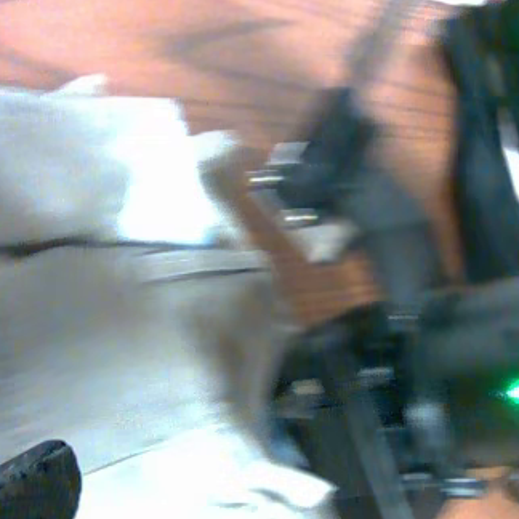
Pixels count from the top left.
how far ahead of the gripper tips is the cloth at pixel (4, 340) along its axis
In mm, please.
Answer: 100 millimeters from the fingertips.
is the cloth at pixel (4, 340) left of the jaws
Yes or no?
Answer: yes
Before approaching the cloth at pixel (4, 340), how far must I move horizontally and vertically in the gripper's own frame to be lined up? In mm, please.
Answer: Move the gripper 126 millimeters left and 37 millimeters down.
